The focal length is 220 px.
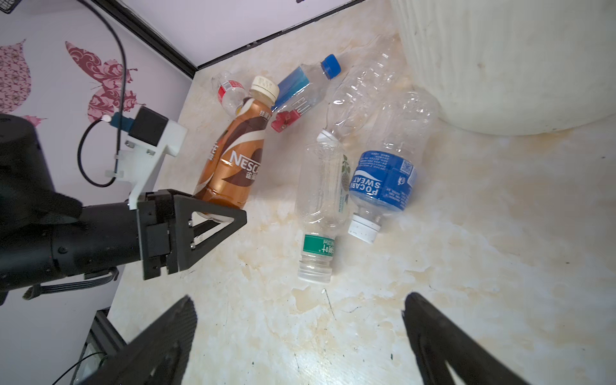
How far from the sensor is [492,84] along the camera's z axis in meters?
0.175

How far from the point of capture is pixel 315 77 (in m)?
0.365

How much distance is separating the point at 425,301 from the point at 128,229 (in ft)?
0.795

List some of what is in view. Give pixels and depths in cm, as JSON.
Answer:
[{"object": "brown bottle", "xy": [233, 156], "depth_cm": 24.5}, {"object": "table", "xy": [483, 266], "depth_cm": 20.8}]

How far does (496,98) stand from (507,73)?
31mm

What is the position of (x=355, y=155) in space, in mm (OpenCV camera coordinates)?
(83, -41, 320)

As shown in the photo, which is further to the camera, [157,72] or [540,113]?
[157,72]

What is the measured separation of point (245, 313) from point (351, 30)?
0.488 metres

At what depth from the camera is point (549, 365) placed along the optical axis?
0.560ft

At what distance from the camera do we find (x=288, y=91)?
0.361 meters

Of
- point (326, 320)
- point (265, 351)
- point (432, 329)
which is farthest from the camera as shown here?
point (265, 351)

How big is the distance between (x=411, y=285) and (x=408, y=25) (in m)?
0.238

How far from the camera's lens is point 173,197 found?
8.82 inches

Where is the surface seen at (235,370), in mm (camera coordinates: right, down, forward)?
(-95, 254, 315)

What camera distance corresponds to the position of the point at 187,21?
0.584 meters

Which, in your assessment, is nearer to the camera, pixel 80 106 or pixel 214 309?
pixel 214 309

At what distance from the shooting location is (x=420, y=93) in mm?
246

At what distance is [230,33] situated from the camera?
0.589 meters
